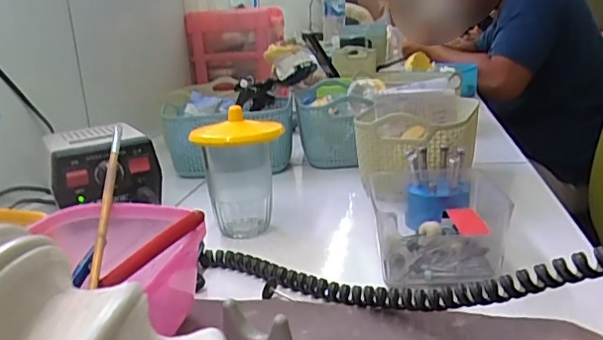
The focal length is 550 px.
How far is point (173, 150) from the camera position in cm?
71.3

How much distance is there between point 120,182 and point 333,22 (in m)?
1.633

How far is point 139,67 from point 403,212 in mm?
992

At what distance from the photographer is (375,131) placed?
21.48 inches

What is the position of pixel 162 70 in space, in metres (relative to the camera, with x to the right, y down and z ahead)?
(-0.310, -0.221, 1.226)

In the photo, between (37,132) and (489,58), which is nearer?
(37,132)

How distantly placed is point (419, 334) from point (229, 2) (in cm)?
116.6

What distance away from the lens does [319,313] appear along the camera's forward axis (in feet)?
1.204

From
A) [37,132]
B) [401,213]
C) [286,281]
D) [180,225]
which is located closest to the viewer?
[180,225]

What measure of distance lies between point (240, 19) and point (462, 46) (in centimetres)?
78.4

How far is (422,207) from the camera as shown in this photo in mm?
480

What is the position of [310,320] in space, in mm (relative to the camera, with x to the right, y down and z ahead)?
(6, 99, 360)

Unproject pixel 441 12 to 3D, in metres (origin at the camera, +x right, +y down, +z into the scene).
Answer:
(0.370, -0.416, 1.452)

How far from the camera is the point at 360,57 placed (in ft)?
4.845

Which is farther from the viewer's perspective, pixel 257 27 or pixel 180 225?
pixel 257 27

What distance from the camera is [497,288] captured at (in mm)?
303

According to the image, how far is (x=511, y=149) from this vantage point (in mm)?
747

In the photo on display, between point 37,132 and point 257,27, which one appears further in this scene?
point 257,27

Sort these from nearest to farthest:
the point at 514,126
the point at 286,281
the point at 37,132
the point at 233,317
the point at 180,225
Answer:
the point at 233,317 → the point at 180,225 → the point at 286,281 → the point at 37,132 → the point at 514,126

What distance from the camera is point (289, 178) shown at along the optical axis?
70.7 centimetres

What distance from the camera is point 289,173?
71.6 centimetres

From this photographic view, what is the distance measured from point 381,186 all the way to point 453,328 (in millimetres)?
159

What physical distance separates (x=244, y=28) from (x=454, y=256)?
0.812m
